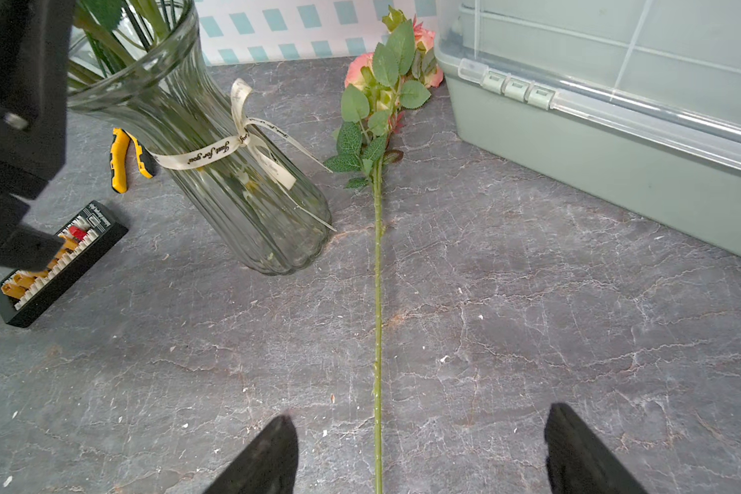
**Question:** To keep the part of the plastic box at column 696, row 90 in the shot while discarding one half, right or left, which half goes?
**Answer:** Left.

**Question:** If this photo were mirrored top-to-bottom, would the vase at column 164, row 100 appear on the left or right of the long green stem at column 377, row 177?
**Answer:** Left.

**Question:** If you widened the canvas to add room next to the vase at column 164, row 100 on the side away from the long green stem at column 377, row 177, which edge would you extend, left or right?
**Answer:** Left.

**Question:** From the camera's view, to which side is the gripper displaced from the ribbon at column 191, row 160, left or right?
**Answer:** Right.

